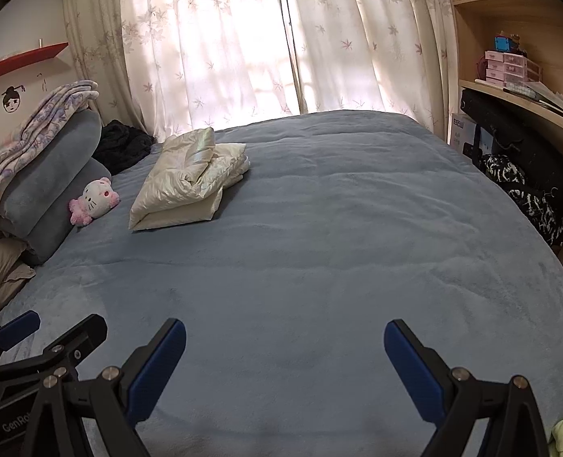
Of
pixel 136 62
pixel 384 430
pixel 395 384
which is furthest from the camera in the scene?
pixel 136 62

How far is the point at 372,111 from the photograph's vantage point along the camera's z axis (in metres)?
1.179

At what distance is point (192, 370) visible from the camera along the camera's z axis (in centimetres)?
29.4

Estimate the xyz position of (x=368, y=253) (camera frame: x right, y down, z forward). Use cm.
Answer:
(15.3, 4.2, 41.8)

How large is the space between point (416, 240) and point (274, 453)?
1.358ft

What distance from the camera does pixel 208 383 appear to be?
27.5cm

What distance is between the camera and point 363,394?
0.233 meters

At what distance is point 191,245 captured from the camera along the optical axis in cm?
52.5

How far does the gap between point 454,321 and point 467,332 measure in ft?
0.086

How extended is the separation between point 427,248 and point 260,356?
1.112 ft

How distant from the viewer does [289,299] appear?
372 millimetres

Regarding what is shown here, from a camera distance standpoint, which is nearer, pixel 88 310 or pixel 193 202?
pixel 88 310

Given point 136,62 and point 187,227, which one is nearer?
point 187,227

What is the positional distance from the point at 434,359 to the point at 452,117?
60.17 inches

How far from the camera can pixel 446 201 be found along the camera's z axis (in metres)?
0.496

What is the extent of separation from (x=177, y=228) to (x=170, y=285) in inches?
7.71

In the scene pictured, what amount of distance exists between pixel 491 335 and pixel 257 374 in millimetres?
334

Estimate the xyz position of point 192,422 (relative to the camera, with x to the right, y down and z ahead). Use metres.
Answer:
(-0.115, 0.241, 0.229)

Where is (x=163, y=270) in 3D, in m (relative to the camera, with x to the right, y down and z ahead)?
(-0.246, 0.083, 0.474)

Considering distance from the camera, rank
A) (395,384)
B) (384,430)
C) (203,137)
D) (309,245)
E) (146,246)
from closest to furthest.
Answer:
(384,430), (395,384), (309,245), (146,246), (203,137)

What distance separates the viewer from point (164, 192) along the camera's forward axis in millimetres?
556

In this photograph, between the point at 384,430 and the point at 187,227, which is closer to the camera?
the point at 384,430

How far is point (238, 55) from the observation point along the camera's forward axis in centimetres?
113.9
